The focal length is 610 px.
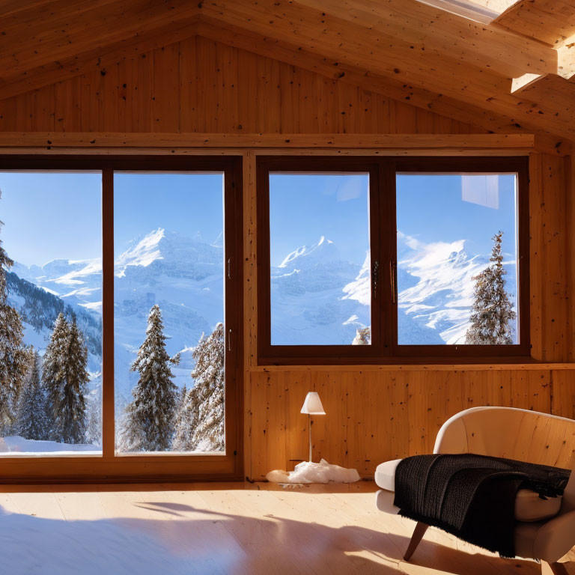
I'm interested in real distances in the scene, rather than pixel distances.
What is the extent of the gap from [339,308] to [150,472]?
170cm

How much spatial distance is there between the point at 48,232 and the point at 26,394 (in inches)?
43.8

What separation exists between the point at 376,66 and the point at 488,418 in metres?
2.31

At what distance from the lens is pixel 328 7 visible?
3.43m

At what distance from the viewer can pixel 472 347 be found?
4.24 m

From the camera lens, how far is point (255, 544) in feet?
9.62

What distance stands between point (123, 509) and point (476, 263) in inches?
110

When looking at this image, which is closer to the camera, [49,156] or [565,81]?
[565,81]

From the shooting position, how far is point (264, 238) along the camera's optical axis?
13.8 ft

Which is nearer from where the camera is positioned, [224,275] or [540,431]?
[540,431]

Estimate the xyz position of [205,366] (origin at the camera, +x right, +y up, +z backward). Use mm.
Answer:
(-567, -546, -4211)

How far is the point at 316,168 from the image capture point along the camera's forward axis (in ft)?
13.9

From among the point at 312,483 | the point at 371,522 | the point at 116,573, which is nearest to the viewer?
the point at 116,573

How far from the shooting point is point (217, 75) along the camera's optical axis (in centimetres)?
418

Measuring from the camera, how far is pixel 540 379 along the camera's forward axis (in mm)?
4172

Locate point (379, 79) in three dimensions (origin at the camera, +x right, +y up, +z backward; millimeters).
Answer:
(629, 1412, -4141)

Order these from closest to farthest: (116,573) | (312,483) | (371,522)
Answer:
(116,573) < (371,522) < (312,483)

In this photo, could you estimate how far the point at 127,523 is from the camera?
3.22 m

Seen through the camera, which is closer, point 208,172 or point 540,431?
point 540,431

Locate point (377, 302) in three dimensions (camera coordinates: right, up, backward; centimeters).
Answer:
(63, -11, -424)

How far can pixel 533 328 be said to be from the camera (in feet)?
13.8

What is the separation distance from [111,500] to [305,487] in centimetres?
121

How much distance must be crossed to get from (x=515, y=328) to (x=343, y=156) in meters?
1.70
